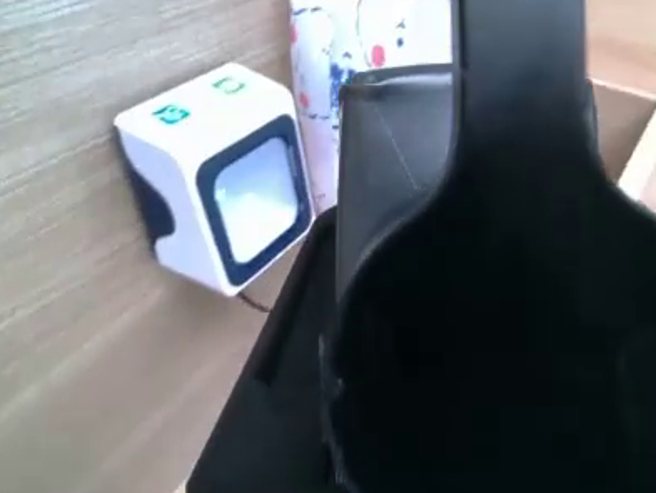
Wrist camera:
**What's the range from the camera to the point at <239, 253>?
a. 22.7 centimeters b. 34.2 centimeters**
b

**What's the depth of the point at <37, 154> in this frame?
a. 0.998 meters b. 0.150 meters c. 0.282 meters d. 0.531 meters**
c

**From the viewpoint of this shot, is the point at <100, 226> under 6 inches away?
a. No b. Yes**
a

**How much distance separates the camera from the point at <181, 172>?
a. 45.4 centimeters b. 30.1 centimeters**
b

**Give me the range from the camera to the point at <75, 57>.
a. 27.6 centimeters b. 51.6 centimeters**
a

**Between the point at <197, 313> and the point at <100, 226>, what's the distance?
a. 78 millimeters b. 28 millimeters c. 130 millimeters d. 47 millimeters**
c

